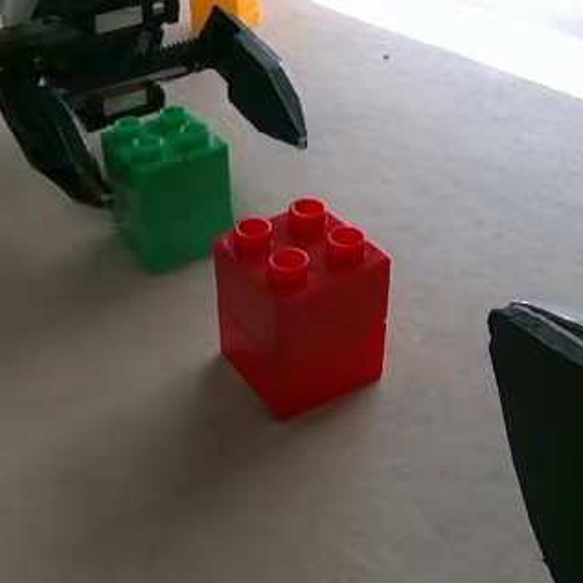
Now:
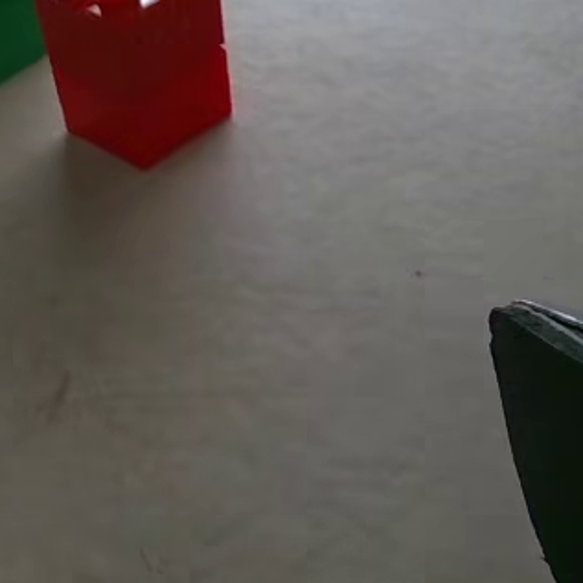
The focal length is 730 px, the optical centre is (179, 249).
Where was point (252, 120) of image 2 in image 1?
[399, 393]
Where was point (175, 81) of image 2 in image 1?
[327, 344]
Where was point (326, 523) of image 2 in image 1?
out of view
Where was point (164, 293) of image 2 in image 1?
[259, 581]
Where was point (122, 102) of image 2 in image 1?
[271, 354]
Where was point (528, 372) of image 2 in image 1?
on the gripper
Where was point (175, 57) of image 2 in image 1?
[331, 323]
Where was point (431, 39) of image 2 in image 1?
out of view
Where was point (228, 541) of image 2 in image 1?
out of view
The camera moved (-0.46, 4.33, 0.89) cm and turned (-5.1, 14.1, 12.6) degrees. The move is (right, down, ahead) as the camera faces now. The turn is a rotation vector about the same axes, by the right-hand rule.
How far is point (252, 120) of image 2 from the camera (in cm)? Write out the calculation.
Match in image 1: (399, 393)
Lens distortion: small
Corrected for the turn = (399, 393) rotated by (5.1, -14.1, -12.6) degrees = (230, 292)
Parallax in y = 292 - 120 = 172 px
Pixels from centre = 292 - 249 = 43 px
Depth = (focal length * move down - pixels from centre * move ahead) / parallax = (730 * 4.33 - 43 * 0.89) / 172 = (3160.9 - 38.27) / 172 = 3122.63 / 172 = 18.2 cm
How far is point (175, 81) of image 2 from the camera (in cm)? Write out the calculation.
Match in image 1: (327, 344)
Lens distortion: small
Corrected for the turn = (327, 344) rotated by (5.1, -14.1, -12.6) degrees = (156, 263)
Parallax in y = 263 - 81 = 182 px
Pixels from centre = 263 - 249 = 14 px
Depth = (focal length * move down - pixels from centre * move ahead) / parallax = (730 * 4.33 - 14 * 0.89) / 182 = (3160.9 - 12.46) / 182 = 3148.44 / 182 = 17.3 cm
